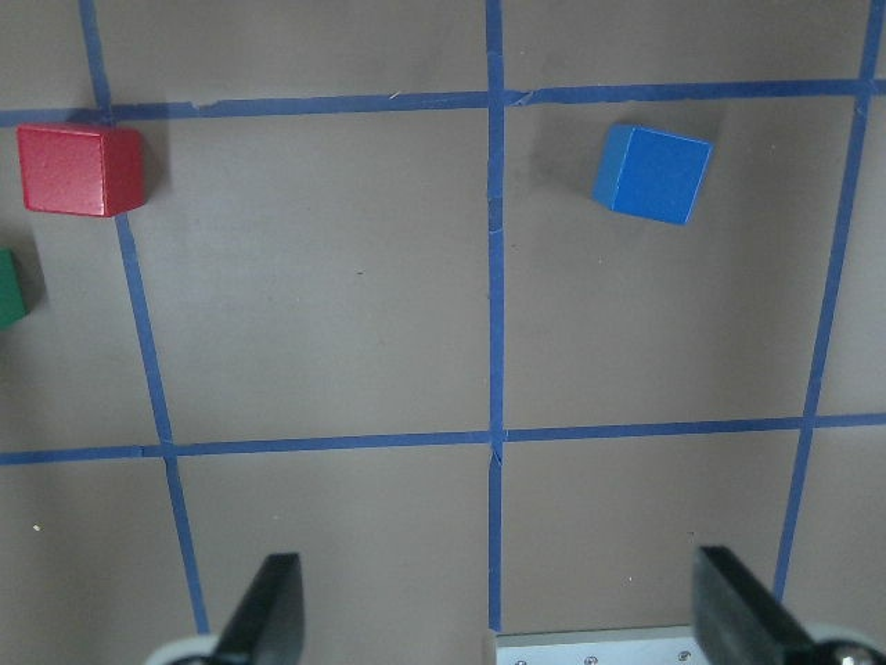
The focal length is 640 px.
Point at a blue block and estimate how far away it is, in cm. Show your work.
Location: (651, 173)
Edges: (603, 161), (700, 186)
Size in the image = sqrt((700 - 603)**2 + (186 - 161)**2) = 100 px
Physical size ~ 6.0 cm
Depth = focal length * physical size / size in the image = 640 * 6.0 / 100 = 38.4 cm
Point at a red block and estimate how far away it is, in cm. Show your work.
Location: (80, 169)
Edges: (80, 125), (80, 214)
Size in the image = 214 - 125 = 89 px
Physical size ~ 5.0 cm
Depth = focal length * physical size / size in the image = 640 * 5.0 / 89 = 36.0 cm
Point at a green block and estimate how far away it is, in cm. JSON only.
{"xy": [10, 294], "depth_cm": 42.7}
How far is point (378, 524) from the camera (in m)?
0.509
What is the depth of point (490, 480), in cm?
49.9
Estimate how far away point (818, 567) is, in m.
0.536
